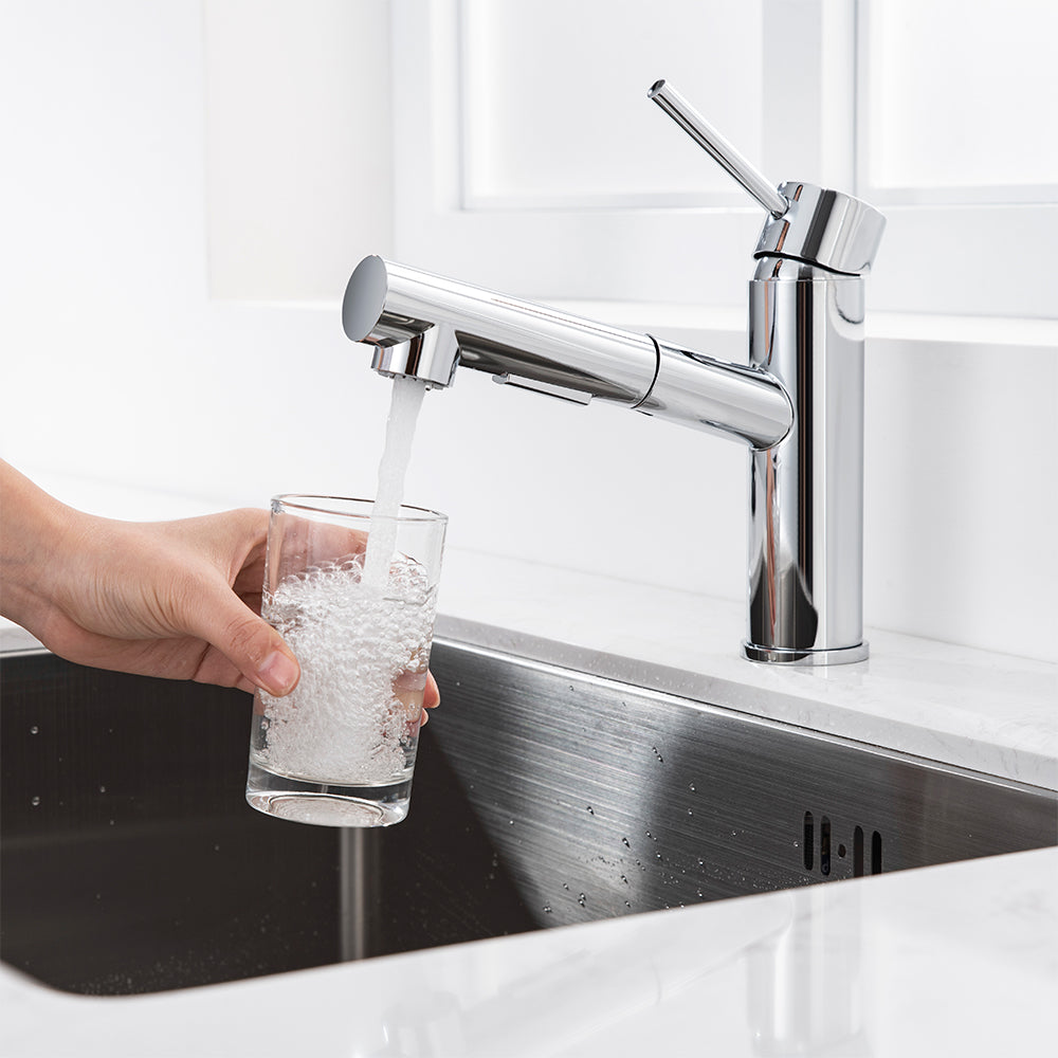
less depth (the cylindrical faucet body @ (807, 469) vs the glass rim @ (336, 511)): glass rim
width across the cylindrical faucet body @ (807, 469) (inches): 1.9
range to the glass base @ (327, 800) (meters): 0.905
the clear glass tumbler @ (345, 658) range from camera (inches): 34.9
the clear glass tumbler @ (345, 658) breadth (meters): 0.063
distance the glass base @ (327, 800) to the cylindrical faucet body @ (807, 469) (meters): 0.284
